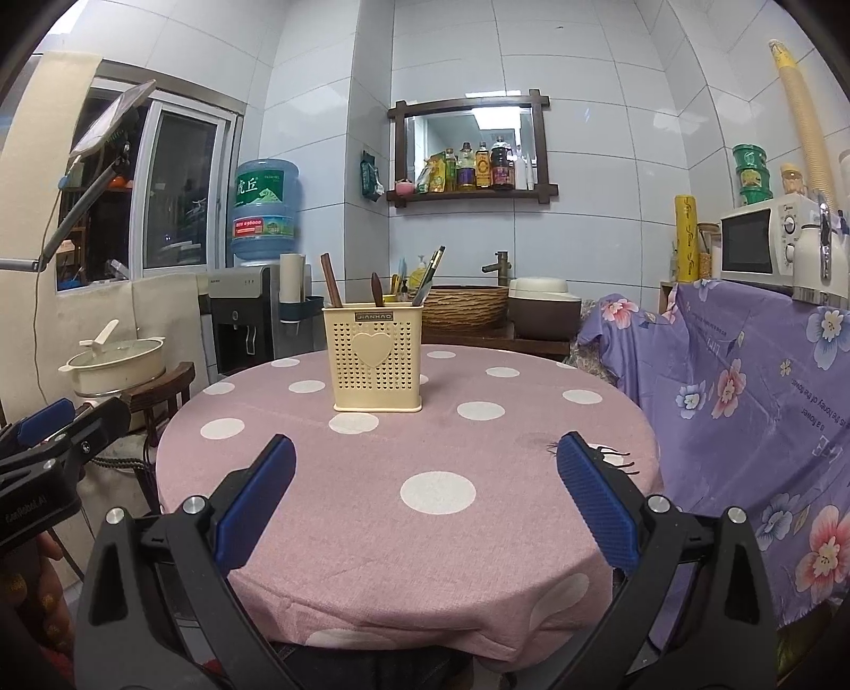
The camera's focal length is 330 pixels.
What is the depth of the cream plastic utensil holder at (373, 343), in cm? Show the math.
Real size ≈ 13.1 cm
Opposite edges: (328, 357), (419, 357)
Apparent size = 419 − 328 = 91 px
Depth = focal length × real size ÷ apparent size = 330 × 13.1 ÷ 91 = 47.5 cm
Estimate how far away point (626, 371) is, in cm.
80.7
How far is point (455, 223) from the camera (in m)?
1.415
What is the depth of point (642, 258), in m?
1.185
